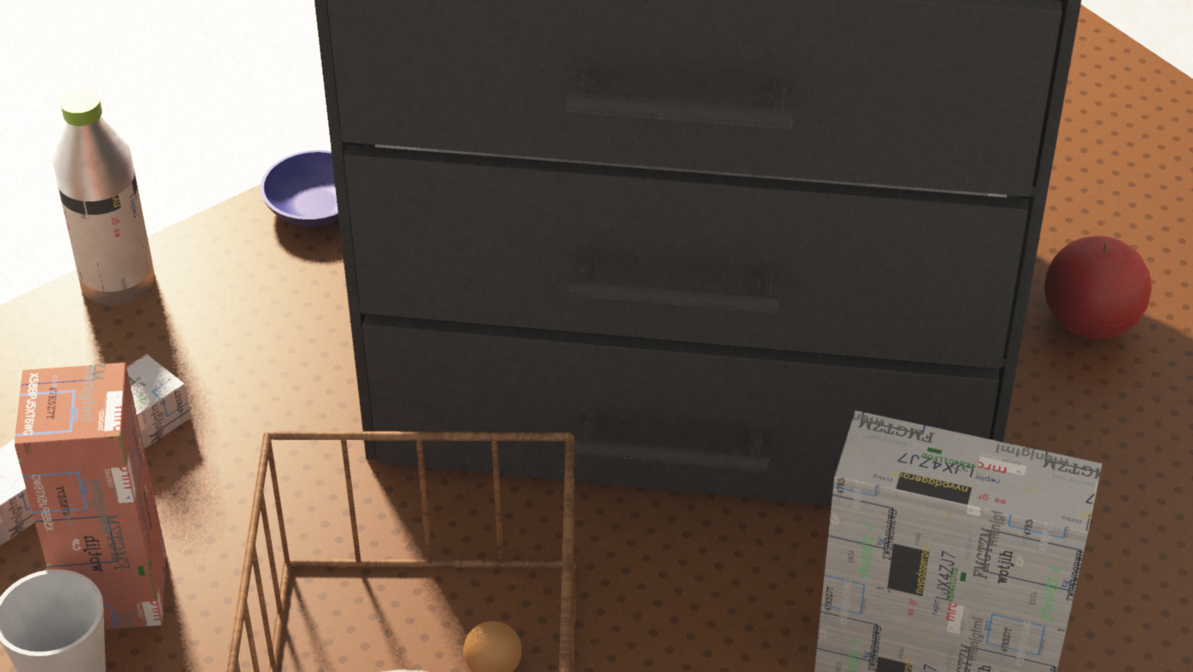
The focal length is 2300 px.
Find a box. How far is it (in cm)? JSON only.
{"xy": [93, 486], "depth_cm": 150.2}
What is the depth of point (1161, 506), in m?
1.682
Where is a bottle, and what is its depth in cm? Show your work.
Location: (101, 204)
Endpoints: (62, 204), (137, 187)
Size in the image = √((137 − 62)² + (204 − 187)²) = 77 px
Real size ≈ 5.9 cm
Depth = focal length × real size ÷ size in the image = 2300 × 5.9 ÷ 77 = 176.2 cm
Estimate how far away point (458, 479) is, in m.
1.704
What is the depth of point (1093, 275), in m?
1.755
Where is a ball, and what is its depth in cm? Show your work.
Location: (492, 648)
Endpoints: (463, 646), (521, 646)
Size in the image = 521 − 463 = 58 px
Real size ≈ 3.9 cm
Depth = focal length × real size ÷ size in the image = 2300 × 3.9 ÷ 58 = 154.7 cm
